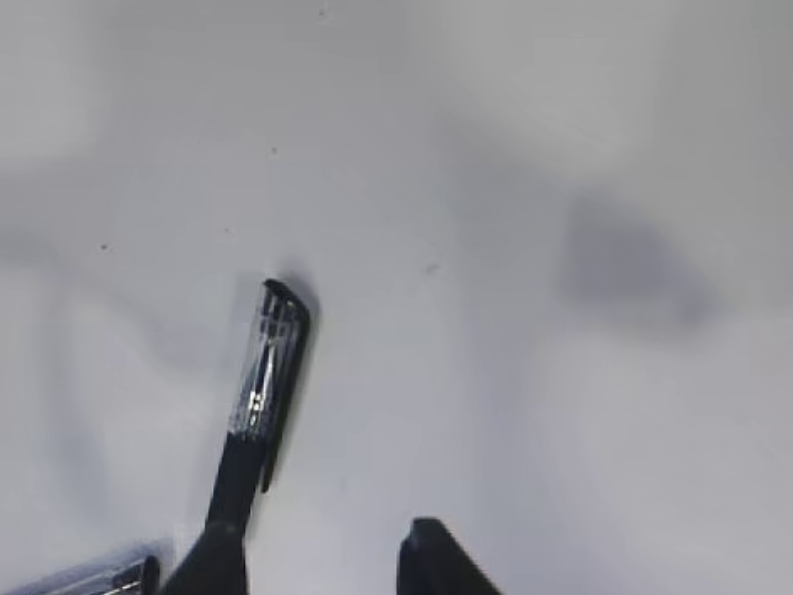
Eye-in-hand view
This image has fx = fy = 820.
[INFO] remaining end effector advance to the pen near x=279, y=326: 7.8 centimetres
